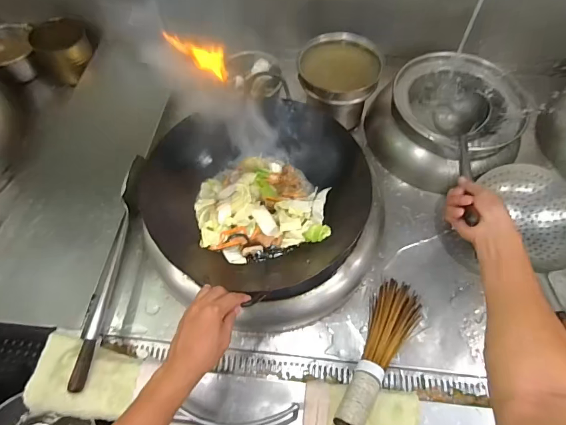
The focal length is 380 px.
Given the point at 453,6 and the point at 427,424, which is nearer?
the point at 427,424

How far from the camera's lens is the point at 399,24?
942 mm

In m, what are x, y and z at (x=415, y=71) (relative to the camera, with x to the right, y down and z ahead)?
(0.335, -0.357, 0.957)

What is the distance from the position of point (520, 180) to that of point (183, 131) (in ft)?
2.47

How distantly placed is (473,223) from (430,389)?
360mm

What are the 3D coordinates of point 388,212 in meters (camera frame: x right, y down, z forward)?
(0.261, -0.001, 0.933)

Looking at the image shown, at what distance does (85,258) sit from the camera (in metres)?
0.81

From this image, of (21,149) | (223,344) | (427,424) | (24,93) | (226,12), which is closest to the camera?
(223,344)

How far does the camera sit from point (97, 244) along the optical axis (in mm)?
826

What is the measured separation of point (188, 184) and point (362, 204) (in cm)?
35.6

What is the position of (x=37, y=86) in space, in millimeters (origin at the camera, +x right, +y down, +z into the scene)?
(-759, -390, 1168)

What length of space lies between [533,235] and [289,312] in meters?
0.57

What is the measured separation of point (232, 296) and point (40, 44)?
3.241 feet

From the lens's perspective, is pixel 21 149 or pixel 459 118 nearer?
pixel 459 118

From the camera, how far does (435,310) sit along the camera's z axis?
0.83 metres

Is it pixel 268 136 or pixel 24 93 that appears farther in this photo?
pixel 24 93

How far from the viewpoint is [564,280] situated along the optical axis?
2.685 ft

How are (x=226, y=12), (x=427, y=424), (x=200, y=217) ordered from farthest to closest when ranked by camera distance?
(x=226, y=12)
(x=200, y=217)
(x=427, y=424)

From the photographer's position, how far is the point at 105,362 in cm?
71.1

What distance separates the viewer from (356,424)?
60.8 cm

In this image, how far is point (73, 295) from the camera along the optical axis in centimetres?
77.5

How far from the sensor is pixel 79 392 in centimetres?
68.9

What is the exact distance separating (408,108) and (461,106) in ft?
0.47
